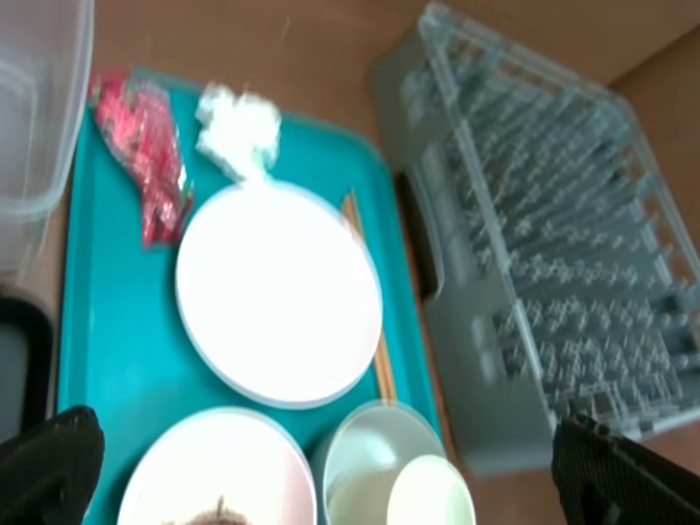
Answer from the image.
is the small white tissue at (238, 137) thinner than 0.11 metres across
yep

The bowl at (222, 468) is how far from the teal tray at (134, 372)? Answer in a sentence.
The real-world distance between the teal tray at (134, 372) and the bowl at (222, 468) is approximately 0.087 metres.

